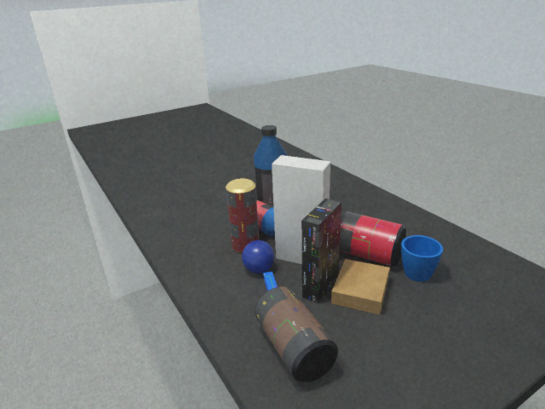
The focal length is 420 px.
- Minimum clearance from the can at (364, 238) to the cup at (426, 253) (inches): 0.2 inches
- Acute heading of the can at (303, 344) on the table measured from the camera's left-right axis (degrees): 64 degrees
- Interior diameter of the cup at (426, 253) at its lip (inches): 2.2 inches
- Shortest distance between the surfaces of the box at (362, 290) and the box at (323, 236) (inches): 0.2 inches
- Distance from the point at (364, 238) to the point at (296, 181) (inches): 6.2 inches
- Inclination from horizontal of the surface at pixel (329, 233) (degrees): 90 degrees
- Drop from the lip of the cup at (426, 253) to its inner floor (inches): 2.1 inches
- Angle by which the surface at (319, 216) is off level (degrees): 1 degree
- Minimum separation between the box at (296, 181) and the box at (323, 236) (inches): 0.4 inches
